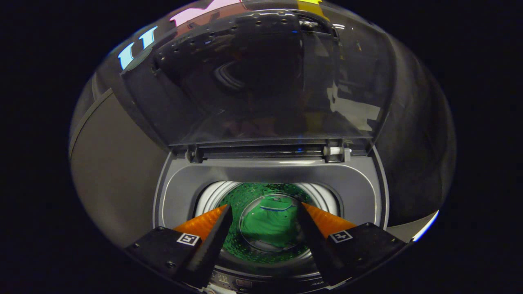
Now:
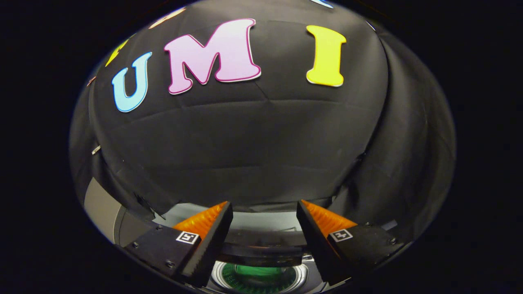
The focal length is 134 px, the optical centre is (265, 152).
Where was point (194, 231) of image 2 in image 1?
on the gripper
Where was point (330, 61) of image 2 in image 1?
out of view
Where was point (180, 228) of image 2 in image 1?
on the gripper
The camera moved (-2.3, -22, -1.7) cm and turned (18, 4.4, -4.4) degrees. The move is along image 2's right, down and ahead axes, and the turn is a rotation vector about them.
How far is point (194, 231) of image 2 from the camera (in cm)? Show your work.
Same point in image 1: it moves with the camera, so can't triangulate
Depth ~ 7.8 cm
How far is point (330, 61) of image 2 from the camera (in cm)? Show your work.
Same point in image 1: out of view, so can't triangulate
Depth ~ 36.8 cm
